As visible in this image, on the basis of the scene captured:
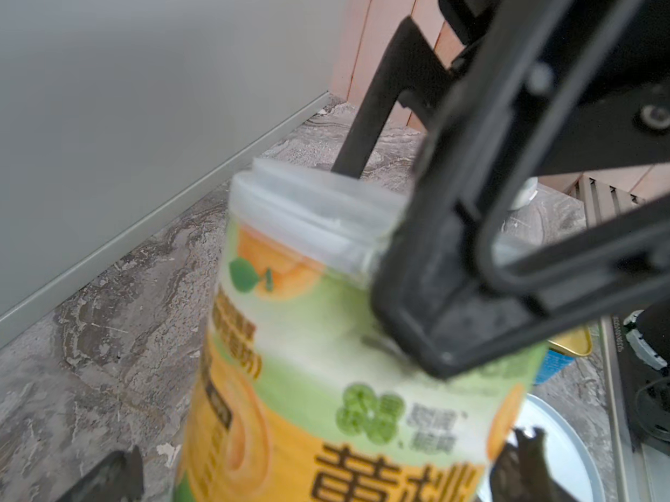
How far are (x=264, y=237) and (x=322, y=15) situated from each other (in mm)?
457

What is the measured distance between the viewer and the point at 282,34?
372 millimetres

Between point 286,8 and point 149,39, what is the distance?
6.99 inches

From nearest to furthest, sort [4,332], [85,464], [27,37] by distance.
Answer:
[27,37], [85,464], [4,332]

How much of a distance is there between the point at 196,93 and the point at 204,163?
6.5cm

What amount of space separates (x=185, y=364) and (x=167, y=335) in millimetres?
26

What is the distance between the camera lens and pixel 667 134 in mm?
88

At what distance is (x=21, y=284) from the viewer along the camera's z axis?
21.4 cm

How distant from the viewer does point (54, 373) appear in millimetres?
216

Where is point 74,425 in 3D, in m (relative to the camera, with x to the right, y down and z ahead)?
(-0.153, 0.095, 0.200)

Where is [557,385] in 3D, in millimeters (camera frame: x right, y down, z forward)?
(178, 102, 304)

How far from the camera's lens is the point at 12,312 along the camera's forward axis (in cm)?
21.4

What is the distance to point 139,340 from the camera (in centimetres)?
24.4

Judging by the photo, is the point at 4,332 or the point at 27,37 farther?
the point at 4,332

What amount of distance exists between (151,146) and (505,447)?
0.281m

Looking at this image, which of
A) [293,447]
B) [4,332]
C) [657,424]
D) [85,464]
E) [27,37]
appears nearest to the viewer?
[293,447]

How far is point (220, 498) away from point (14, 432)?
20.7cm

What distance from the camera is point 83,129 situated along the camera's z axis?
21.1 centimetres

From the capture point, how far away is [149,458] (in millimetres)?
199

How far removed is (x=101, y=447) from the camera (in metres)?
0.196

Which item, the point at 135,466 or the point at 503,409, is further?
the point at 135,466

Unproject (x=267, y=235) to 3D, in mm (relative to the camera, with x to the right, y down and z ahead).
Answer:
(-12, -2, 60)

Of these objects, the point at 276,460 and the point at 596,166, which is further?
the point at 596,166
